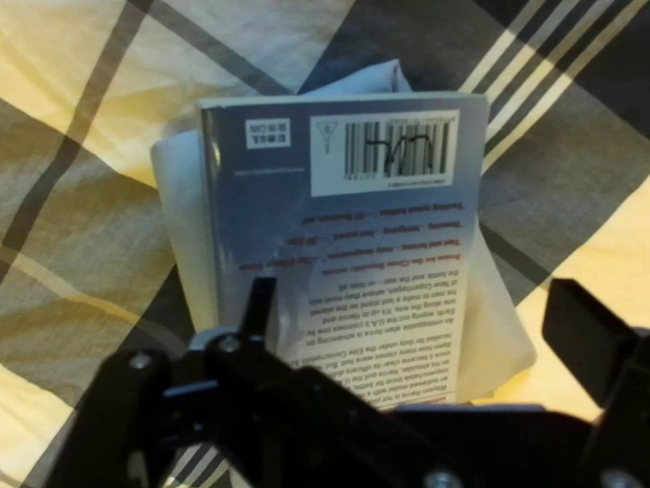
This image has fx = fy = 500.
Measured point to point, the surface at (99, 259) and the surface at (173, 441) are eighteen centimetres apart.
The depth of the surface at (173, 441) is eleven centimetres.
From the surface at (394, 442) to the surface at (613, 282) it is twenty-two centimetres.
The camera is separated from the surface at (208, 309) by twenty-two centimetres.
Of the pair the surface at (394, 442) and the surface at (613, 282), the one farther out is the surface at (613, 282).
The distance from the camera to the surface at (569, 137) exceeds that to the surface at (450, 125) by five centimetres.
